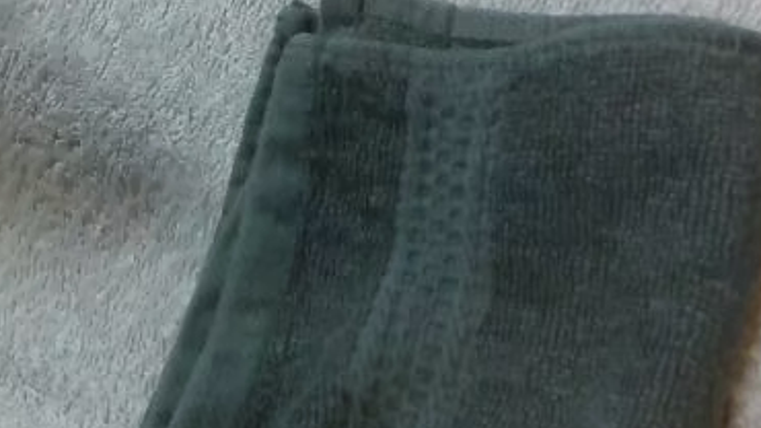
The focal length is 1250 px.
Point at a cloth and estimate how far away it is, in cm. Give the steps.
Position in the image: (443, 389)
Edges: (216, 233), (732, 366)
Apparent size = √((732 − 216)² + (366 − 233)²) = 533 px
True size ≈ 14.2 cm
Distance from the camera = focal length × true size ÷ apparent size = 1250 × 14.2 ÷ 533 = 33.3 cm
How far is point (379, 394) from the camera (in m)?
0.325
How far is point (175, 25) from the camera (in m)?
0.381
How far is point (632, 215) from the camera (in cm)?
30.1
